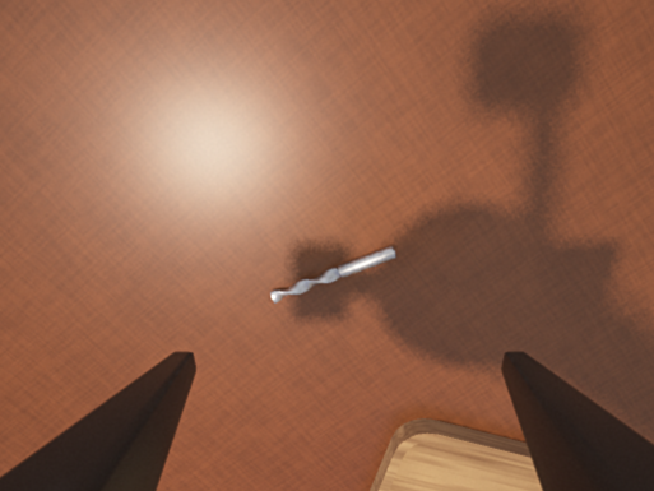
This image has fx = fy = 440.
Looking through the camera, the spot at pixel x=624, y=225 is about 218mm away.
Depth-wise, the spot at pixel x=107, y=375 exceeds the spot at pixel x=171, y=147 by 36mm.
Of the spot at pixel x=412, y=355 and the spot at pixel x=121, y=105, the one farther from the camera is the spot at pixel x=412, y=355.
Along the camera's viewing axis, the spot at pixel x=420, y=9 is 195mm out.
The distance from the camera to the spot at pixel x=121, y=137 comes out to 214mm.
